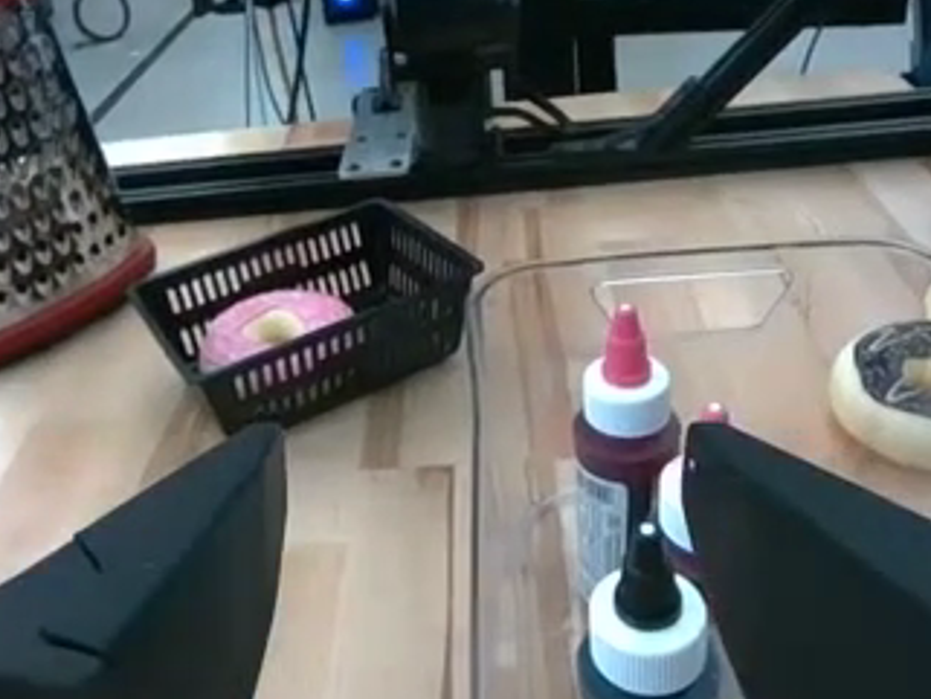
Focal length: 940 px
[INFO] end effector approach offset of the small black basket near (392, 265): 41.9 centimeters
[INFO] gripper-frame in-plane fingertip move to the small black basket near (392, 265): Left: 1.9 centimeters, then down: 11.5 centimeters
